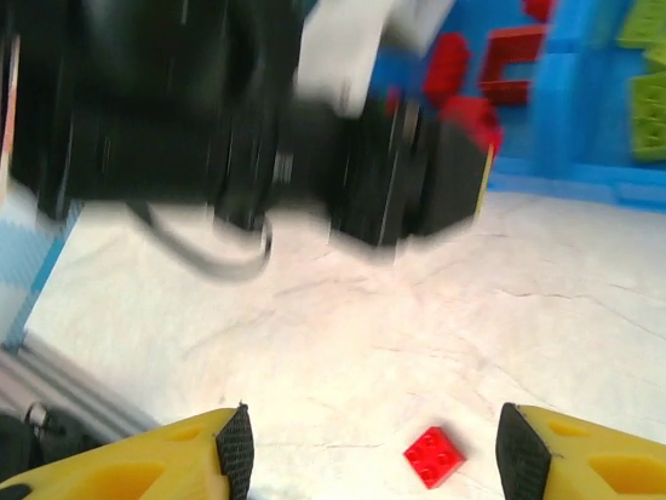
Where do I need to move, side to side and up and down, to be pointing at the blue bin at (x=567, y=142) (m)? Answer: 0.128 m right and 0.001 m up
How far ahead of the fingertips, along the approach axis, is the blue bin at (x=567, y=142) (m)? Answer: about 0.241 m
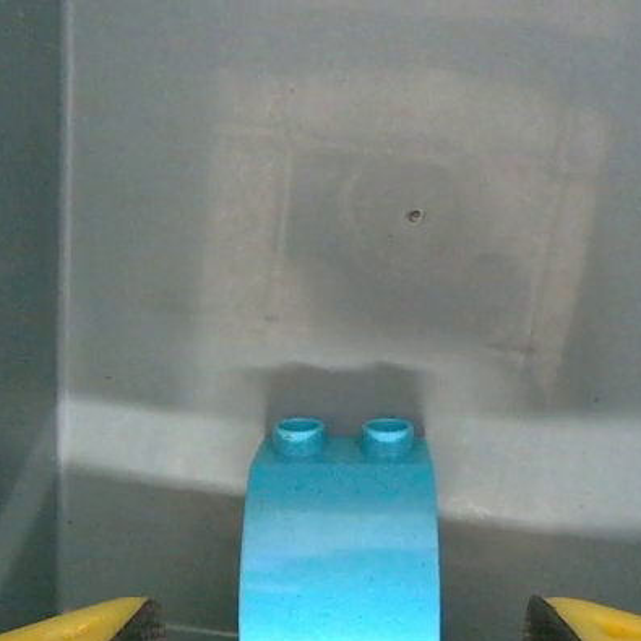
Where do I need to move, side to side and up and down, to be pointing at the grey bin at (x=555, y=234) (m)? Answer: 0.038 m right and 0.048 m up
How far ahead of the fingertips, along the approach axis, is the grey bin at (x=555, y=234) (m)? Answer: about 0.047 m
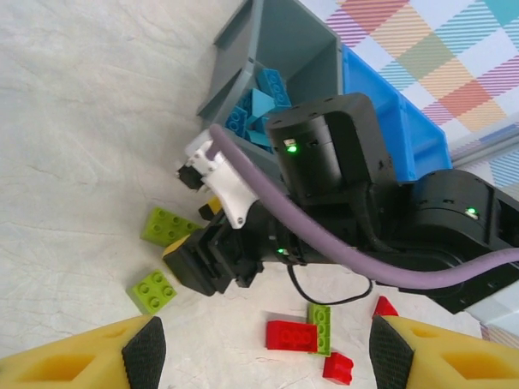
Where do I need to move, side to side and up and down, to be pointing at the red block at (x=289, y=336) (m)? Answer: 0.029 m right and 0.233 m down
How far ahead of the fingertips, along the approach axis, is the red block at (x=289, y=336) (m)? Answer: about 0.216 m
